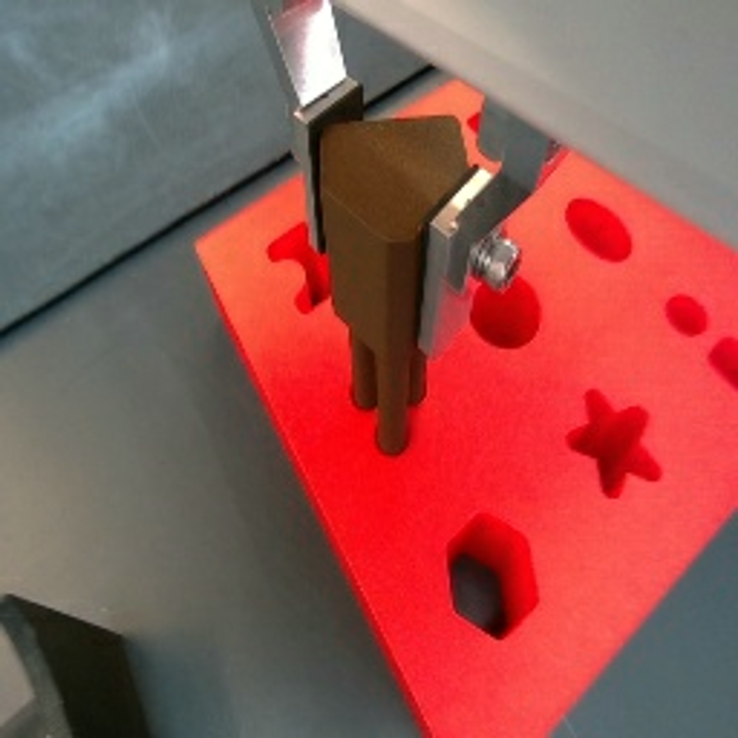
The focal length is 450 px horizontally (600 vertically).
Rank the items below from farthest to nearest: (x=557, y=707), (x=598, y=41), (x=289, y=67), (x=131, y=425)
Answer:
(x=131, y=425), (x=557, y=707), (x=289, y=67), (x=598, y=41)

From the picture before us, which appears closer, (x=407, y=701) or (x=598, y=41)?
(x=598, y=41)

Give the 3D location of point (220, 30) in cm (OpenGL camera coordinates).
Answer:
(-9.7, 17.6, -30.8)

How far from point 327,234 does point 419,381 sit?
0.071 metres

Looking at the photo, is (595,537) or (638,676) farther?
(638,676)

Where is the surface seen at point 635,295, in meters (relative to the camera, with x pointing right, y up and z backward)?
(0.134, 0.027, -0.218)

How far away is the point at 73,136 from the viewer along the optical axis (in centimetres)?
28.2

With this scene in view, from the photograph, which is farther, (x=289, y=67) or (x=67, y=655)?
(x=67, y=655)

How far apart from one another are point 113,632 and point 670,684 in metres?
0.252

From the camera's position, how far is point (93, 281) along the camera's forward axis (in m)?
0.296

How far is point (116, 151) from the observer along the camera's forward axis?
0.291 meters

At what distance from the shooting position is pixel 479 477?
0.606 ft

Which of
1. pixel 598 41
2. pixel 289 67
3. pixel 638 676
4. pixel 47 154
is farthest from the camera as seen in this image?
pixel 47 154

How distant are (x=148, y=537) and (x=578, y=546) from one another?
0.660ft

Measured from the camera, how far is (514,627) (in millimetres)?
165

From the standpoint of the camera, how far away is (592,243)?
25.5 centimetres

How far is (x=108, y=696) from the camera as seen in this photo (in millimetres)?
177

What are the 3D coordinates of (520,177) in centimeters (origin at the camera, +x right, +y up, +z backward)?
(3.6, 3.3, -10.2)

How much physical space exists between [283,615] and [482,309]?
0.501 ft

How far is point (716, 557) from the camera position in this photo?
216mm

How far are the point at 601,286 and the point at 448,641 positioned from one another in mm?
148

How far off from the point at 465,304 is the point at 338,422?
0.263ft

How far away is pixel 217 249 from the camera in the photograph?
0.240 m
